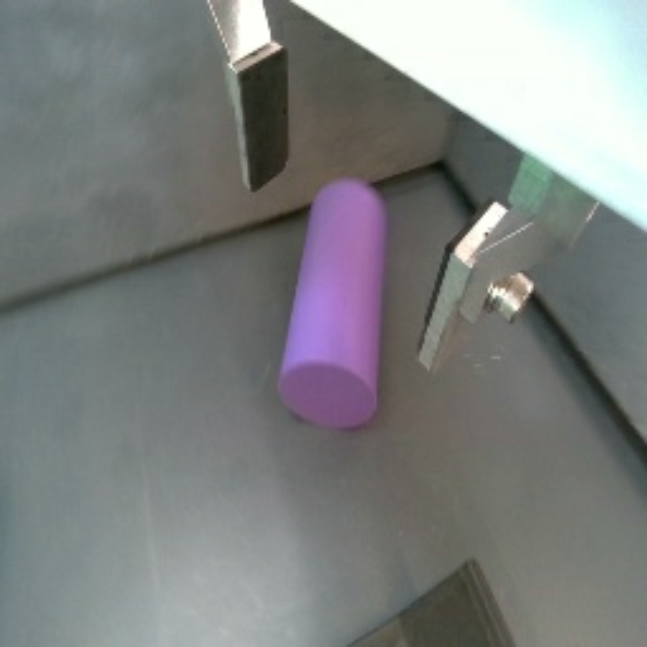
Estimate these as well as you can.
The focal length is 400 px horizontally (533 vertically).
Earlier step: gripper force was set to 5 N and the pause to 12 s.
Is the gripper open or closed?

The gripper is open.

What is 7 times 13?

It's 91.

For this image, determine the depth of the dark floor at [152, 483]. Answer in metres. Round it. Digits only.

0.20

How far from the camera would you say pixel [163, 170] is in metres? Round it. Digits only.

0.26

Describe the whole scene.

A smooth purple cylinder lies on its side on a grey floor, close to where two grey walls meet. Two metal gripper fingers reach in from the top and right, and a pale, bright panel covers the upper right corner. Part of a dark, flat, angular item shows at the bottom edge.

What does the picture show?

A purple cylinder lies on a grey surface near a corner, with two metal gripper fingers above it.

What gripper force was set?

The gripper force was set to 5 N.

